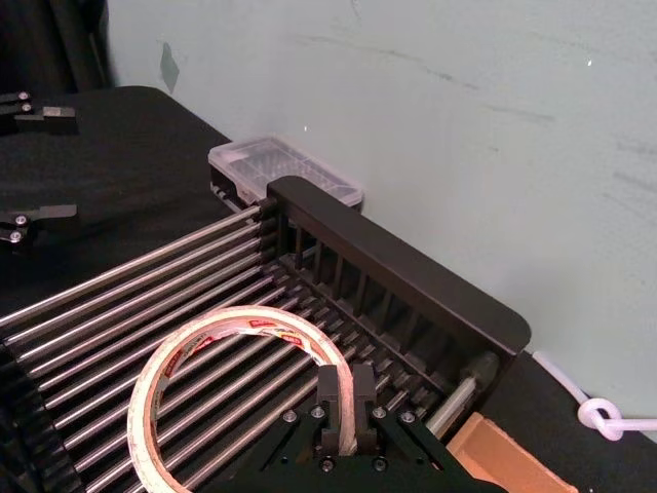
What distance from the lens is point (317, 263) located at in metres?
0.318

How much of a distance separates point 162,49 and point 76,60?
377mm

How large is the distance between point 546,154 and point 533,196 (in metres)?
0.030

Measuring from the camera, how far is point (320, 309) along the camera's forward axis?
32.4cm

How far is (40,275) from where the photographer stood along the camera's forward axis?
1.150 ft

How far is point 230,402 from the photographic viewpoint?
265 millimetres

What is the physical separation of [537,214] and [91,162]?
504mm

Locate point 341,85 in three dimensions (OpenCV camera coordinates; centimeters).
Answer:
(1.0, -15.3, 36.9)

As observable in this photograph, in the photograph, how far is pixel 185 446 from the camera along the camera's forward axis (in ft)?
0.768

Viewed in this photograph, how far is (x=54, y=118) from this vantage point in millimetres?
262

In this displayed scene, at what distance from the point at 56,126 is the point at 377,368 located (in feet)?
0.901

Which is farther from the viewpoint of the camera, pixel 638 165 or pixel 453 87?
pixel 453 87

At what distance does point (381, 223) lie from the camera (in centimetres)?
40.0

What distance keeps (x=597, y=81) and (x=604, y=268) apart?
113mm

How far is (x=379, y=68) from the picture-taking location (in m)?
0.328

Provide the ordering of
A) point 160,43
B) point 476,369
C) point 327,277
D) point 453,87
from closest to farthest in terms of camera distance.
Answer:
point 476,369 → point 453,87 → point 327,277 → point 160,43

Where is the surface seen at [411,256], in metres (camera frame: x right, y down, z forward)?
(0.052, 0.002, 0.265)

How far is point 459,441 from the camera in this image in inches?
8.81

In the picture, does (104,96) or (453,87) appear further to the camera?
(104,96)

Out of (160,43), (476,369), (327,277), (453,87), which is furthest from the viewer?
(160,43)

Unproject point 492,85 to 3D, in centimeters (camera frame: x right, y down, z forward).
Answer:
(10.6, -10.9, 26.3)

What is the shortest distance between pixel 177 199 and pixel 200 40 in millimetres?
238

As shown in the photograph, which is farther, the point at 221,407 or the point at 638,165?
the point at 221,407
